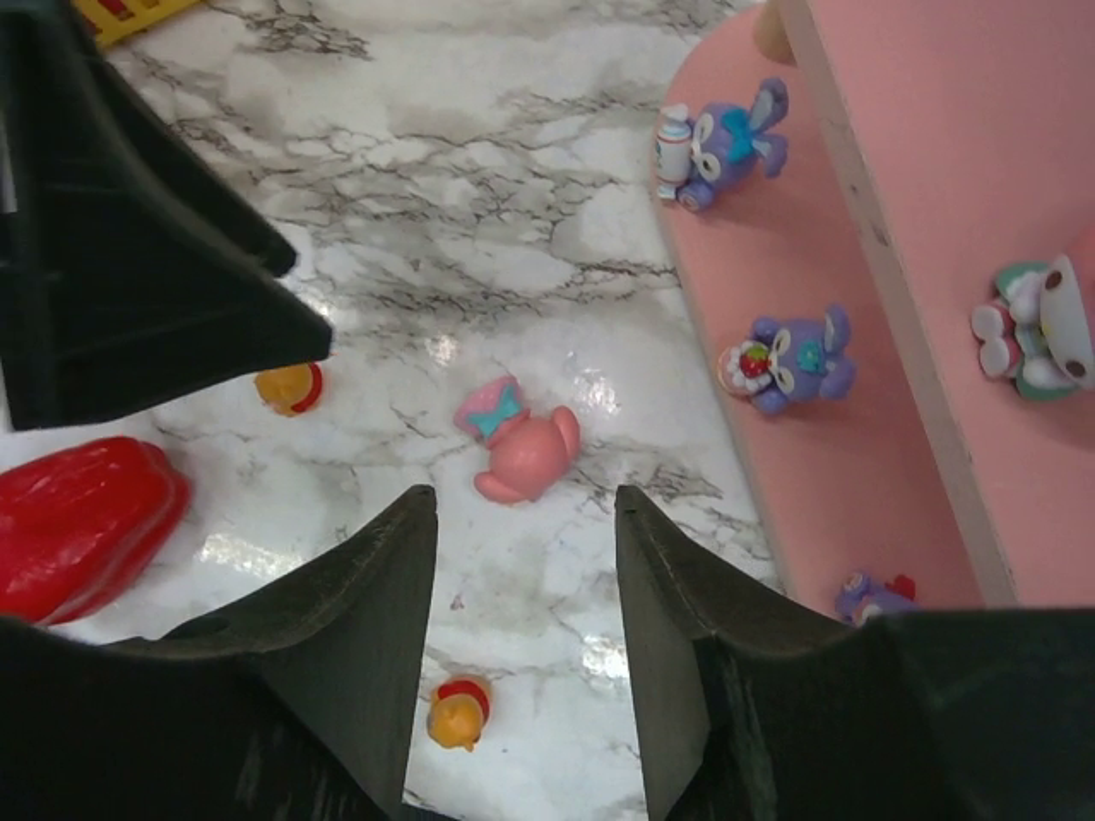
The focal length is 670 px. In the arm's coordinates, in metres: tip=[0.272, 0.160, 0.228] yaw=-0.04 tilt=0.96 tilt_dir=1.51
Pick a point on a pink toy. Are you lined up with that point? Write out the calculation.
Pink toy: pixel (534, 452)
Spot straight below the gripper: (527, 486)
Error right in the image ≈ 0.003 m
Error up in the image ≈ 0.016 m
Image right, in the arm's axes = (cos(yaw), sin(yaw)) = (cos(-0.04), sin(-0.04)) = (0.999, -0.040)
Image up, in the arm's axes = (-sin(yaw), cos(yaw)) = (0.040, 0.999)
Move = error right × image right + error up × image up = 0.003 × (0.999, -0.040) + 0.016 × (0.040, 0.999) = (0.004, 0.016) m
New position = tip + move = (0.272, 0.160) + (0.004, 0.016) = (0.276, 0.176) m
Distance to move = √(0.004² + 0.016²) = 0.016 m
Lined up (within 0.02 m)? 0.016 < 0.02, so yes
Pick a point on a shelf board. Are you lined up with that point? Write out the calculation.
Shelf board: pixel (955, 112)
Spot straight below the gripper: (527, 486)
Error right in the image ≈ 0.115 m
Error up in the image ≈ 0.102 m
Image right, in the arm's axes = (cos(yaw), sin(yaw)) = (cos(-0.04), sin(-0.04)) = (0.999, -0.040)
Image up, in the arm's axes = (-sin(yaw), cos(yaw)) = (0.040, 0.999)
Move = error right × image right + error up × image up = 0.115 × (0.999, -0.040) + 0.102 × (0.040, 0.999) = (0.119, 0.097) m
New position = tip + move = (0.272, 0.160) + (0.119, 0.097) = (0.391, 0.257) m
Distance to move = √(0.119² + 0.097²) = 0.154 m
Lined up (within 0.02 m)? 0.154 ≥ 0.02, so no
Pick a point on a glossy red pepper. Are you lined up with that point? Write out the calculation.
Glossy red pepper: pixel (89, 512)
Spot straight below the gripper: (527, 486)
Error right in the image ≈ -0.197 m
Error up in the image ≈ -0.010 m
Image right, in the arm's axes = (cos(yaw), sin(yaw)) = (cos(-0.04), sin(-0.04)) = (0.999, -0.040)
Image up, in the arm's axes = (-sin(yaw), cos(yaw)) = (0.040, 0.999)
Move = error right × image right + error up × image up = -0.197 × (0.999, -0.040) + (-0.010) × (0.040, 0.999) = (-0.197, -0.002) m
New position = tip + move = (0.272, 0.160) + (-0.197, -0.002) = (0.075, 0.158) m
Distance to move = √((-0.197)² + (-0.002)²) = 0.197 m
Lined up (within 0.02 m)? 0.197 ≥ 0.02, so no
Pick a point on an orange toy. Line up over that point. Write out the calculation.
Orange toy: pixel (462, 700)
Spot straight below the gripper: (527, 486)
Error right in the image ≈ -0.032 m
Error up in the image ≈ -0.101 m
Image right, in the arm's axes = (cos(yaw), sin(yaw)) = (cos(-0.04), sin(-0.04)) = (0.999, -0.040)
Image up, in the arm's axes = (-sin(yaw), cos(yaw)) = (0.040, 0.999)
Move = error right × image right + error up × image up = -0.032 × (0.999, -0.040) + (-0.101) × (0.040, 0.999) = (-0.036, -0.100) m
New position = tip + move = (0.272, 0.160) + (-0.036, -0.100) = (0.236, 0.060) m
Distance to move = √((-0.036)² + (-0.100)²) = 0.106 m
Lined up to begin with (within 0.02 m)? 0.106 ≥ 0.02, so no
